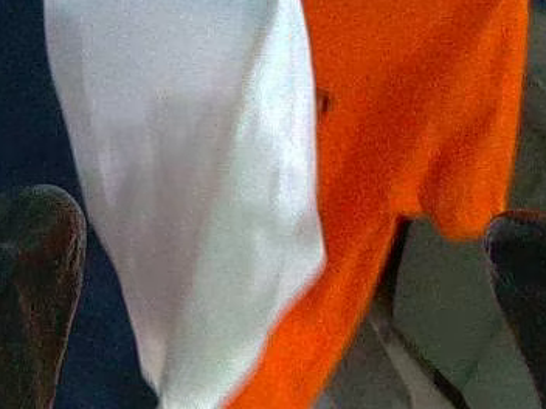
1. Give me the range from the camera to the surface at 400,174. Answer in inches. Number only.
20
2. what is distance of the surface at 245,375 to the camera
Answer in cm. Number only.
47
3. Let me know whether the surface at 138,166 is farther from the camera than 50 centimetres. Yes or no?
no
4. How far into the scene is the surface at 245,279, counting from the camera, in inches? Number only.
17
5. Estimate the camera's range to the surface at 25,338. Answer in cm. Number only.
8
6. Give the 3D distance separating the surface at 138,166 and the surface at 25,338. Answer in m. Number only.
0.32
